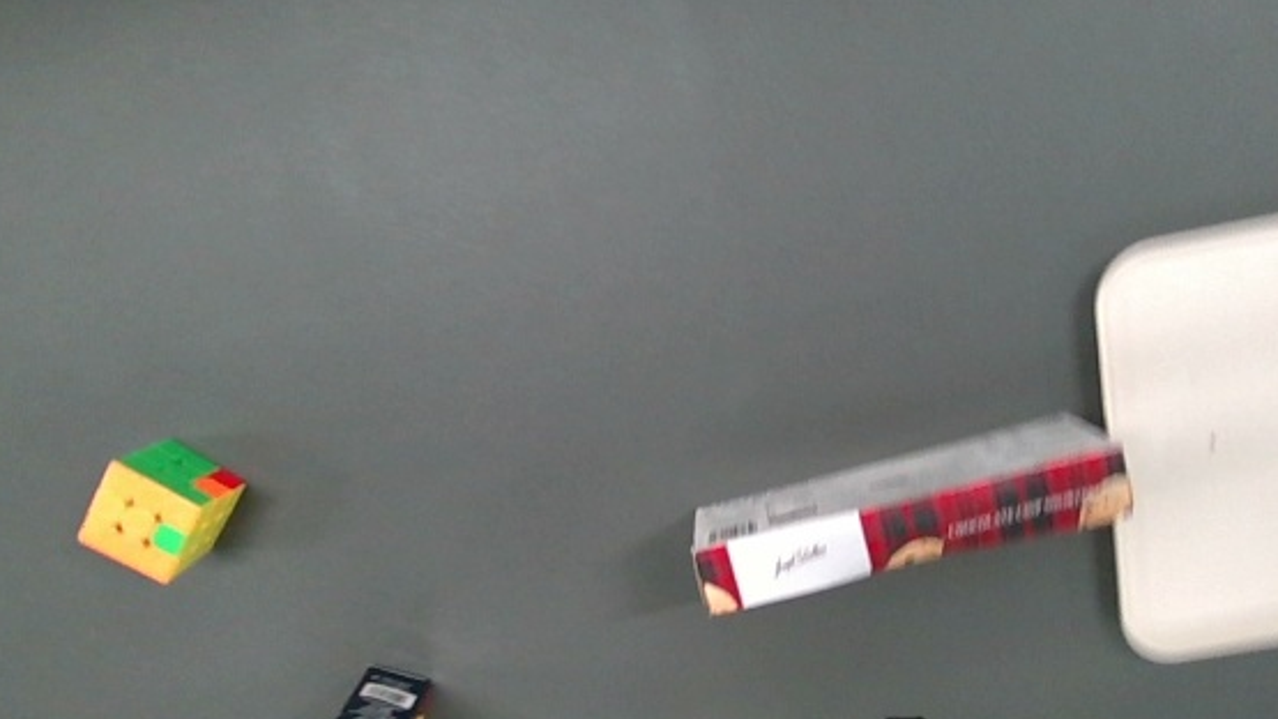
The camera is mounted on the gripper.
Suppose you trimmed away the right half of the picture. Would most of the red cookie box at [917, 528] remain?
no
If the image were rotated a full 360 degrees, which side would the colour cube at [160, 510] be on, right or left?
left
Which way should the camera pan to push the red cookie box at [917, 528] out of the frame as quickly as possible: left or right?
left
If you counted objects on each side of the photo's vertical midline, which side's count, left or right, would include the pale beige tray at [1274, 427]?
right
